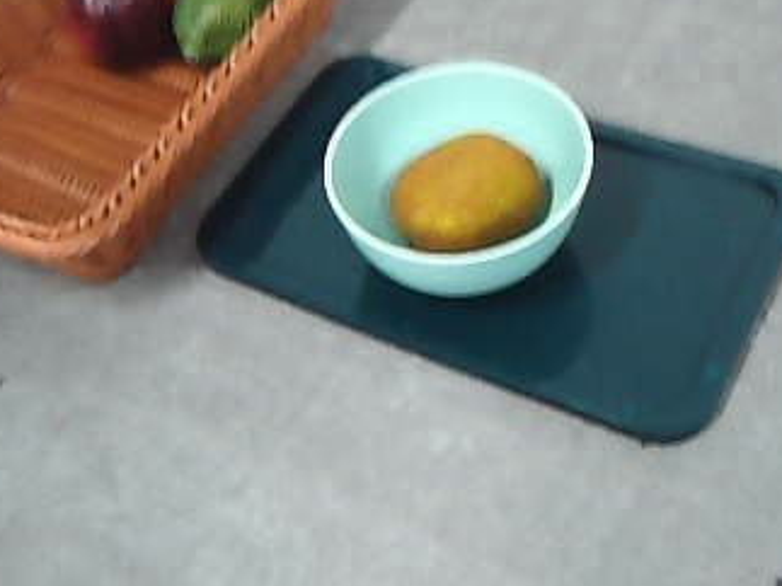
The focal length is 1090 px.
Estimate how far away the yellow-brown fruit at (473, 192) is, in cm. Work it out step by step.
Real size: about 6.9 cm
Edges: (397, 230), (534, 162)
Size in the image = sqrt((534 - 397)^2 + (230 - 162)^2) = 153 px
Depth = focal length * real size / size in the image = 1090 * 6.9 / 153 = 49.2 cm
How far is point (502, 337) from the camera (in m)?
0.49
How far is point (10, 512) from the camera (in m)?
0.48
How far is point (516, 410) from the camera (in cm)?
47.6
